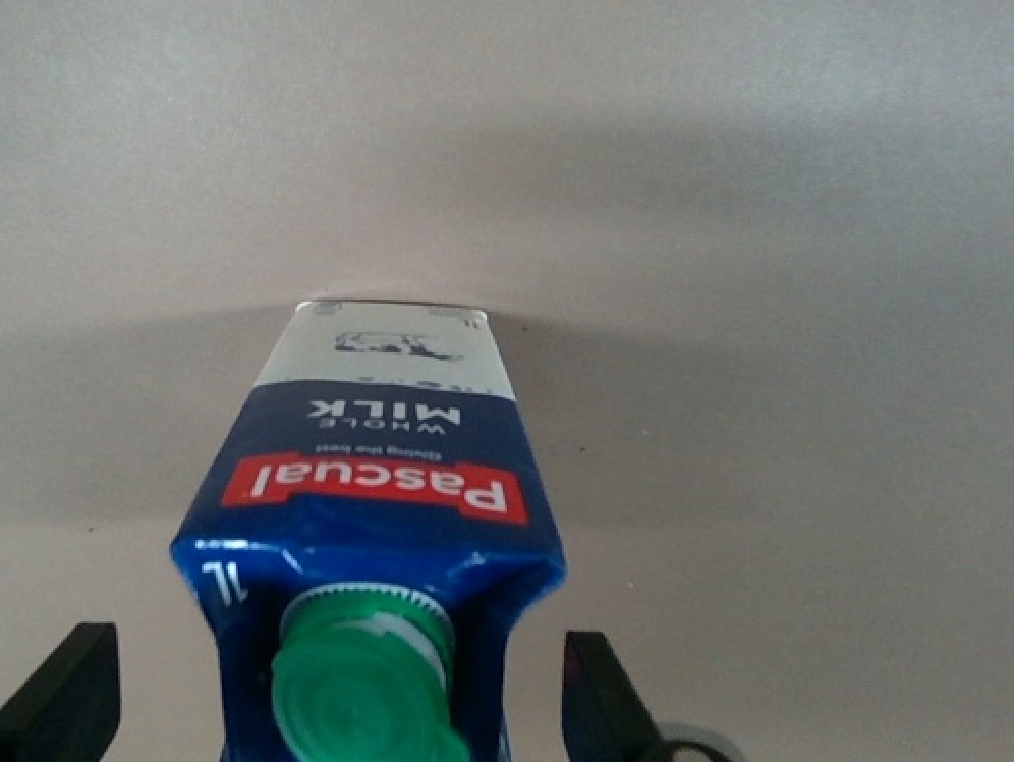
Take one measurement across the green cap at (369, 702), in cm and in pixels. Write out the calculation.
Physical size ≈ 2.7 cm
Edge pixels: (275, 716), (444, 692)
Apparent size = √((444 − 275)² + (716 − 692)²) = 171 px
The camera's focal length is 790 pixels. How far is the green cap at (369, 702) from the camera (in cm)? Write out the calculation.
Depth = focal length × physical size ÷ apparent size = 790 × 2.7 ÷ 171 = 12.5 cm
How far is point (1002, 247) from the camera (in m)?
0.301
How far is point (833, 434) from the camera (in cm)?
32.5
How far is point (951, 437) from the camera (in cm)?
32.4
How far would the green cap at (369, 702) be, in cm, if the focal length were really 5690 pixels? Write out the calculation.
Depth = focal length × physical size ÷ apparent size = 5690 × 2.7 ÷ 171 = 89.8 cm
